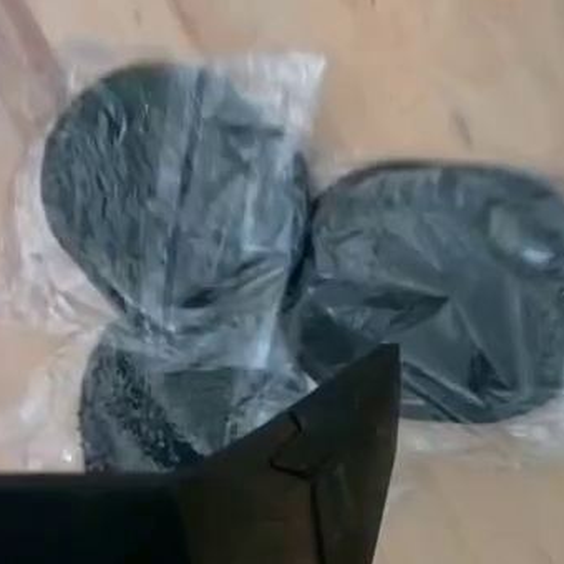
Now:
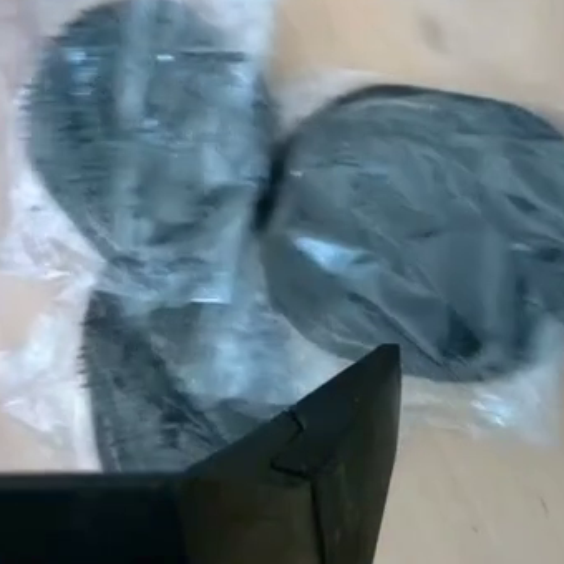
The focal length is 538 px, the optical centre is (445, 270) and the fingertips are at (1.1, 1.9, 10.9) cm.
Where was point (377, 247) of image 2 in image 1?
[402, 305]
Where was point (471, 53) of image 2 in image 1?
[493, 143]
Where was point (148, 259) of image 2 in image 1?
[174, 321]
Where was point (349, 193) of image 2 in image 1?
[377, 256]
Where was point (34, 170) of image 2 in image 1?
[49, 221]
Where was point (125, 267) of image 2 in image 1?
[147, 327]
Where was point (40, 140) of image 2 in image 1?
[61, 193]
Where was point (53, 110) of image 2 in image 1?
[75, 163]
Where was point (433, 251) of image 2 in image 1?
[455, 305]
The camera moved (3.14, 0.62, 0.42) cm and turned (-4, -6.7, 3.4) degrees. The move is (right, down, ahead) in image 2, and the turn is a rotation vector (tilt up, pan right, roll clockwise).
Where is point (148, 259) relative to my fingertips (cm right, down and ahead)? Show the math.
Match in image 1: (174, 321)
Lens distortion: small
Corrected for the turn = (174, 321) rotated by (4, 6.7, -3.4) degrees = (252, 295)
Disparity in x = 252 − 148 = 104 px
Pixels from centre = 252 − 445 = -193 px
Depth = (focal length × move right − pixels from centre × move ahead) / disparity = (538 × 3.14 − (-193) × 0.42) / 104 = (1689.32 − (-81.06)) / 104 = 1770.38 / 104 = 17.0 cm
Right of the camera = (x − centre x) × depth / focal length = (148 − 445) × 17.0 / 538 = -9.4 cm
Down from the camera = (y − centre y) × depth / focal length = (259 − 270) × 17.0 / 538 = -0.3 cm
Offset = (right, down, depth) − fingertips = (-9.4, -0.3, 17.0) − (1.1, 1.9, 10.9) = (-10.5, -2.2, 6.1) cm
If I closed now, would that point be between the fingertips? no
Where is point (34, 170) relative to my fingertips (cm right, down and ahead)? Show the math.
Match in image 1: (49, 221)
Lens distortion: small
Corrected for the turn = (49, 221) rotated by (4, 6.7, -3.4) degrees = (133, 208)
Disparity in x = 133 − 34 = 99 px
Pixels from centre = 133 − 445 = -312 px
Depth = (focal length × move right − pixels from centre × move ahead) / disparity = (538 × 3.14 − (-312) × 0.42) / 99 = (1689.32 − (-131.04)) / 99 = 1820.36 / 99 = 18.4 cm
Right of the camera ≈ -14.3 cm
Down from the camera ≈ -3.5 cm
Offset = (right, down, depth) − fingertips = (-14.3, -3.5, 18.4) − (1.1, 1.9, 10.9) = (-15.4, -5.4, 7.5) cm
If I closed now, would that point be between the fingertips? no
